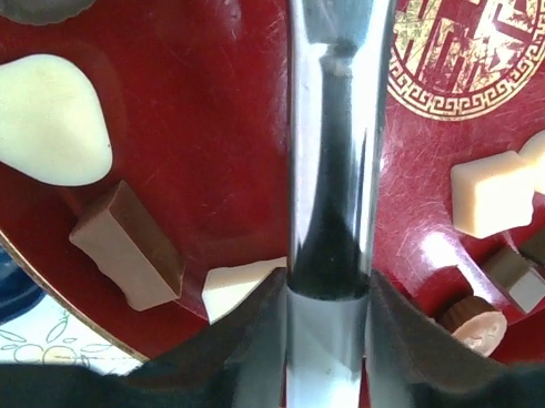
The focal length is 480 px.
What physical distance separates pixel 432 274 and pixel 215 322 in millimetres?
118

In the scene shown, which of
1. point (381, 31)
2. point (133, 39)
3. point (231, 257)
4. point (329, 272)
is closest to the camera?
point (381, 31)

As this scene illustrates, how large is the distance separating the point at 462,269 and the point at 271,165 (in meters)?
0.09

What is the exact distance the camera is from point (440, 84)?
0.16 m

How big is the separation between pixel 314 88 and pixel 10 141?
80 mm

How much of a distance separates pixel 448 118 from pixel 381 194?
0.118 feet

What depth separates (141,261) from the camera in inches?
5.73

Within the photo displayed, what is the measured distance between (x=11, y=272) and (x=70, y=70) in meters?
0.08

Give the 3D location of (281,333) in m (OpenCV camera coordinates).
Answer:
(0.002, 0.031, 0.114)

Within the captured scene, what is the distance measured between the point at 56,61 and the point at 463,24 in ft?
0.39

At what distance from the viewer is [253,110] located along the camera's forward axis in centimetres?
15.2

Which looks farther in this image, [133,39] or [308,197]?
[133,39]

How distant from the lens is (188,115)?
0.493 ft

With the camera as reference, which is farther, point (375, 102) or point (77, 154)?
point (77, 154)

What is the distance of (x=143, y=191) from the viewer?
158mm

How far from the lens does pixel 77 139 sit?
0.431 ft

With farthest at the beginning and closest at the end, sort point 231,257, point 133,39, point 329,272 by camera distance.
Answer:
point 231,257 → point 133,39 → point 329,272

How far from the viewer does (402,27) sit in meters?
0.15

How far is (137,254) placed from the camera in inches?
5.68

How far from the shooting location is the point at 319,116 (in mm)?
100

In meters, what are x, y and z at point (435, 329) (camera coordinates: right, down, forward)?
(0.032, 0.025, 0.091)

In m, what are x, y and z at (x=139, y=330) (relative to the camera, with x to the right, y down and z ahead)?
(-0.041, 0.040, 0.156)
